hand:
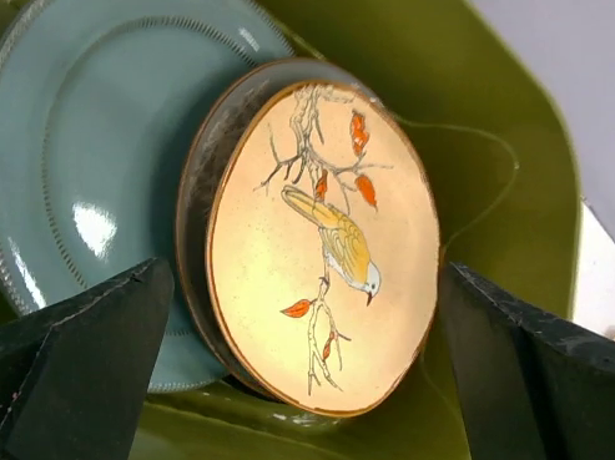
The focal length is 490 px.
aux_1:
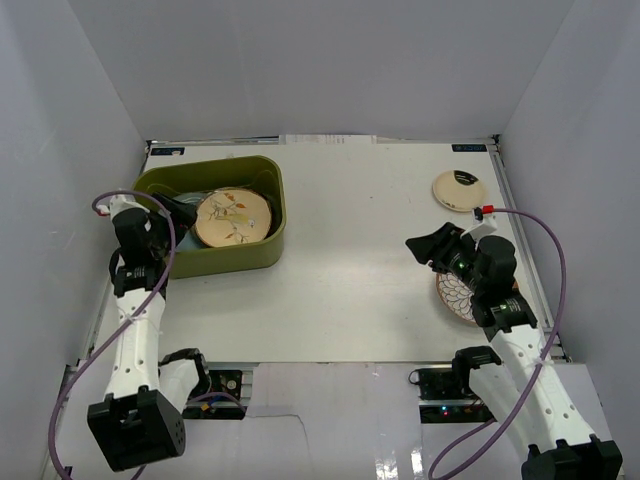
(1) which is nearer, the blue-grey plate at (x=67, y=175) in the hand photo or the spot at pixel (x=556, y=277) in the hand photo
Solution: The blue-grey plate at (x=67, y=175) in the hand photo
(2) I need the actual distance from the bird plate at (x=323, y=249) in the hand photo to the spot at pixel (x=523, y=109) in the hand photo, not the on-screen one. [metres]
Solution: 0.177 m
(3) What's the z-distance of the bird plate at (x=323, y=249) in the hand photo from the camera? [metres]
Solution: 0.294 m
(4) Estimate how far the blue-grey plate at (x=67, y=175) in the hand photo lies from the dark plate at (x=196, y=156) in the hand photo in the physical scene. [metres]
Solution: 0.065 m
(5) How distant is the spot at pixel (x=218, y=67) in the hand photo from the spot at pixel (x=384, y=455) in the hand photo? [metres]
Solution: 0.258 m
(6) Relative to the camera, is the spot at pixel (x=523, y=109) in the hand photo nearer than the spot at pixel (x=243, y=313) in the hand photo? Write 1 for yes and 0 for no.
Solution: 0
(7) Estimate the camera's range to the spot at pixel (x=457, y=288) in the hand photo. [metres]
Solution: 0.128 m
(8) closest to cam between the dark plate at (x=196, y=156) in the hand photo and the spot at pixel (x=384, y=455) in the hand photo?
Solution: The dark plate at (x=196, y=156) in the hand photo
